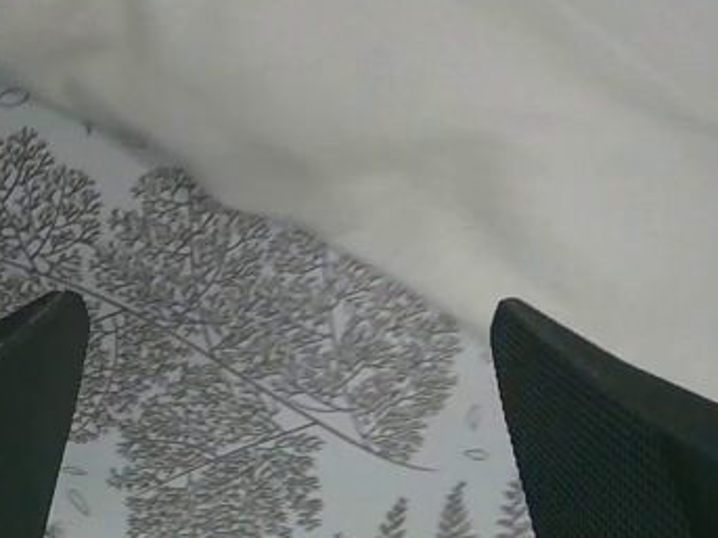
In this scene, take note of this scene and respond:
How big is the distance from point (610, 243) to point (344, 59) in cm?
9.1

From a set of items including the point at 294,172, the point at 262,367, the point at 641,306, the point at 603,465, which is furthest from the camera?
the point at 641,306

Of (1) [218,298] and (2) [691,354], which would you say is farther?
(2) [691,354]

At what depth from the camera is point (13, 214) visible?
190 mm

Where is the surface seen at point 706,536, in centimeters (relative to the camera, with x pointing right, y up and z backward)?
(3.0, -2.3, -7.6)

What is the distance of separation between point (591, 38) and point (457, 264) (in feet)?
0.218

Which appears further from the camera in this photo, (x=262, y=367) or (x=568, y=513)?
(x=262, y=367)

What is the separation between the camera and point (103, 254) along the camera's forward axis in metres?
0.198

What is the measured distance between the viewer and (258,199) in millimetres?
195

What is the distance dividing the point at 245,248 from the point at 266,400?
0.143ft

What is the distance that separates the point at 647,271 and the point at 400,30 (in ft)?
0.324

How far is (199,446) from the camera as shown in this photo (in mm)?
222

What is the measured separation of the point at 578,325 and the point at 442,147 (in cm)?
6.7

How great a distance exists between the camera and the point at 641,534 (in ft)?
0.293

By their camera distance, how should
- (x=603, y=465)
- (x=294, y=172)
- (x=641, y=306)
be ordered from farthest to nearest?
(x=641, y=306)
(x=294, y=172)
(x=603, y=465)

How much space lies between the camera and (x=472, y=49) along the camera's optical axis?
0.202 metres

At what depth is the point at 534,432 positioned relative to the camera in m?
0.126

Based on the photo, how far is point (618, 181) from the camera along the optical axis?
0.224 meters

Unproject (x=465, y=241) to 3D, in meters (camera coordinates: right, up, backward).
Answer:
(0.027, 0.007, -0.217)

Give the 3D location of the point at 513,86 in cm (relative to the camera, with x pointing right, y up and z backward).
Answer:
(3.9, 4.6, -20.8)

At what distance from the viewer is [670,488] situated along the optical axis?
0.271ft

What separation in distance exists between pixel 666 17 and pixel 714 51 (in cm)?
1.7

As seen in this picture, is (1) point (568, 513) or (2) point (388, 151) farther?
(2) point (388, 151)
